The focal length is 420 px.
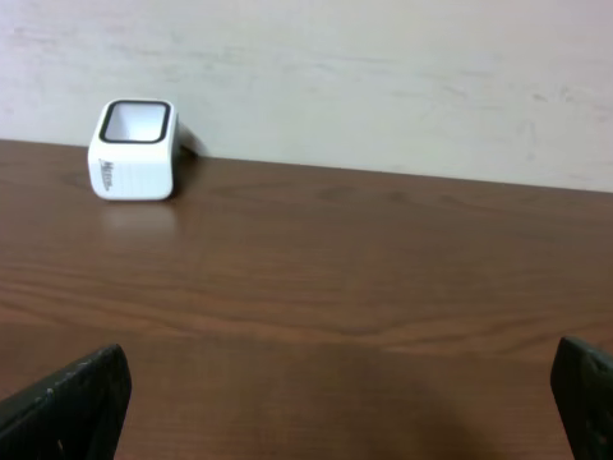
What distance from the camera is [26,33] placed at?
1.828 ft

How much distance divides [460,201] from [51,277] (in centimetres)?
46.1

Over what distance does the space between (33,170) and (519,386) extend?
59.8cm

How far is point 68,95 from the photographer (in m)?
0.59

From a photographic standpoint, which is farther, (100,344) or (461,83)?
(461,83)

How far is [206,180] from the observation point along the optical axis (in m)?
0.55

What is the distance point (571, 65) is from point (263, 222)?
1.473 ft

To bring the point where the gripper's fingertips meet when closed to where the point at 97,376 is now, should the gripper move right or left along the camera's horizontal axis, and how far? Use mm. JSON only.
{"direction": "left", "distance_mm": 47}

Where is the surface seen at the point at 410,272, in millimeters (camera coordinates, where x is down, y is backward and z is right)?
(42, -398, 102)

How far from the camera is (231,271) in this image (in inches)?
15.32

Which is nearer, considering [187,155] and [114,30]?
[114,30]

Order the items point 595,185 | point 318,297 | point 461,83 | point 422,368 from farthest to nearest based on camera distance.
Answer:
point 595,185, point 461,83, point 318,297, point 422,368

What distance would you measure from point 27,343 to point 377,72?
472 mm

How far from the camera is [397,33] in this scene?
0.52 m

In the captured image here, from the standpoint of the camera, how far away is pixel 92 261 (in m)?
0.40

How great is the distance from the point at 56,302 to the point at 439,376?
1.002 ft

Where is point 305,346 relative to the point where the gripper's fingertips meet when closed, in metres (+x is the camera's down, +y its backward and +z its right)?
(0.054, -0.220, -0.007)

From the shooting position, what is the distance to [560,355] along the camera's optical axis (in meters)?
0.09

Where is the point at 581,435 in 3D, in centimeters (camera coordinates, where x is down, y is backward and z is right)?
(4.3, -8.1, 5.7)

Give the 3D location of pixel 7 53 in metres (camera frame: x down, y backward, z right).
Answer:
(-0.233, -0.571, -0.393)

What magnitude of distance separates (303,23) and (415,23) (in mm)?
141

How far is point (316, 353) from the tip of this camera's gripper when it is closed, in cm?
22.1

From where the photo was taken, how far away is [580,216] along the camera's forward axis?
0.51 meters

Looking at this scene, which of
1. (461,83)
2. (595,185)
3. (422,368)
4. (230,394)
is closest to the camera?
(230,394)

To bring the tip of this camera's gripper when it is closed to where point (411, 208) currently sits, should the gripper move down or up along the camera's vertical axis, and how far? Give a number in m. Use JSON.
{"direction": "up", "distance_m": 0.061}

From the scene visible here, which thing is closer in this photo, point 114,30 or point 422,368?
point 422,368

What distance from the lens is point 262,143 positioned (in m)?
0.60
